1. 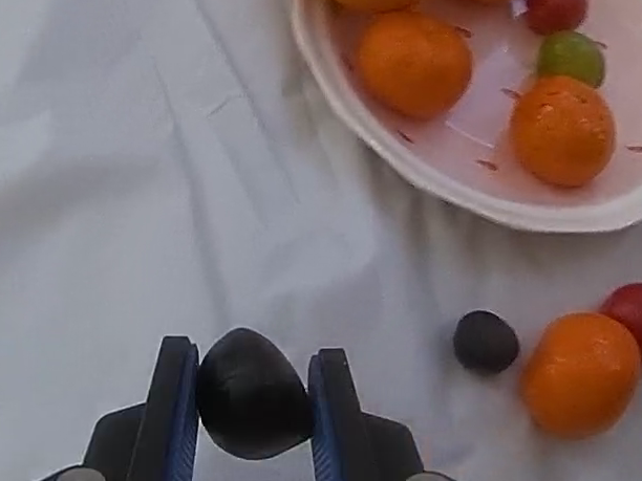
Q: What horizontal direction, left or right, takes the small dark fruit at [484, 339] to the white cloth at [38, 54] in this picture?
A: left
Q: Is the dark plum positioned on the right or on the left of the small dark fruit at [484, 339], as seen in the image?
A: left
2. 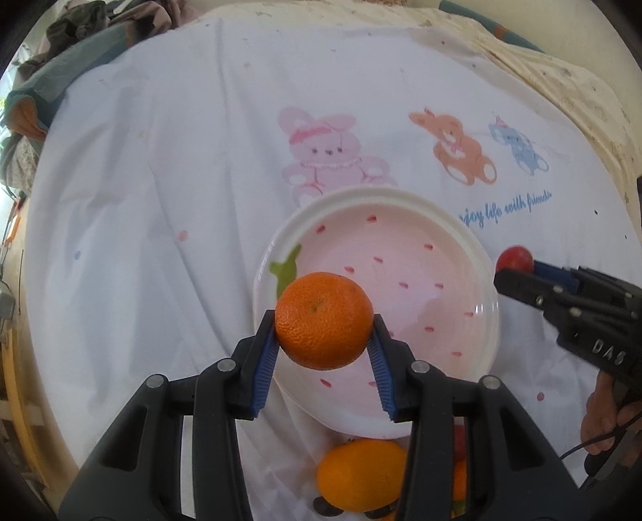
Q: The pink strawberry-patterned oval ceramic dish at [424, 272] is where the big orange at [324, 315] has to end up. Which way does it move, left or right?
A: right
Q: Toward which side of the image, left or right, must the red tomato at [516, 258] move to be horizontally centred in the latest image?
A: left
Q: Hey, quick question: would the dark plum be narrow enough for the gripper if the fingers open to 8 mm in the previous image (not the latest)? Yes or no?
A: No
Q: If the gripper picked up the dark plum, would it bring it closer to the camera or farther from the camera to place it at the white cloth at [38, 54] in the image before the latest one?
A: farther
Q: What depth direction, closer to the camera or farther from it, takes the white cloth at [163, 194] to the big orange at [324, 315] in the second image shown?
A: closer
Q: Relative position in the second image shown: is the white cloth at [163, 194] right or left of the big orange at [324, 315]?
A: left
